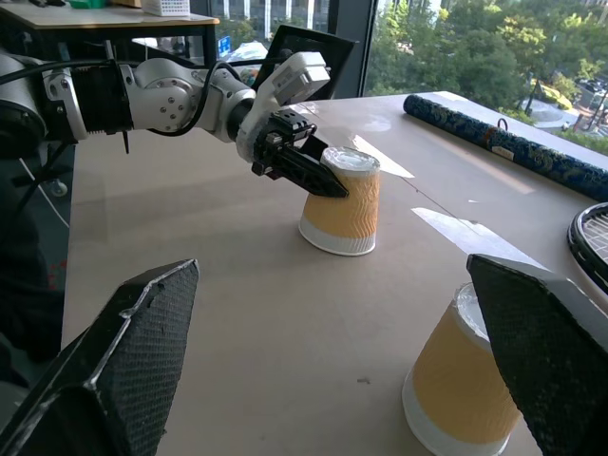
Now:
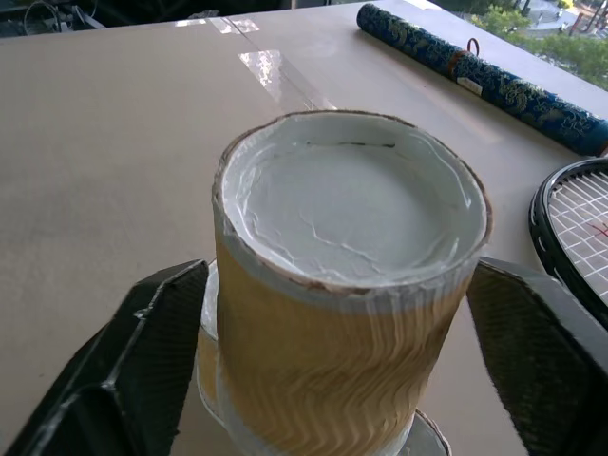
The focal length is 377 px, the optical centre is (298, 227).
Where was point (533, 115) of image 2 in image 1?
[559, 172]
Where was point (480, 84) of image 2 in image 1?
[512, 150]
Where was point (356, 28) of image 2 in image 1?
[402, 113]
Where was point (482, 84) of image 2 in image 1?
[513, 150]
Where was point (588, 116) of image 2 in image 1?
[604, 172]
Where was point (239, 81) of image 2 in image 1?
hidden
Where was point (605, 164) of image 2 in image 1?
out of view
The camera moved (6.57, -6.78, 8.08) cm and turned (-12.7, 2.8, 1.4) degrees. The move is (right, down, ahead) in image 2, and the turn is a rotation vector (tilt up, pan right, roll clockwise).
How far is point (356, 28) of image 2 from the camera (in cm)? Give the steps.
In image 1: (402, 113)
Lens distortion: small
Corrected for the turn = (402, 113) rotated by (12.7, -2.8, -1.4) degrees = (388, 13)
Shift in x = 388 - 356 = 32 px
Pixels from centre = 388 - 298 = 90 px
Depth = (focal length * move right - pixels from centre * move ahead) / shift = (377 * 6.57 - 90 * 8.08) / 32 = (2476.89 - 727.2) / 32 = 1749.69 / 32 = 54.7 cm
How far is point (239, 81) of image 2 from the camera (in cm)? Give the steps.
In image 1: hidden, so can't triangulate
Depth by eye ≈ 39.8 cm
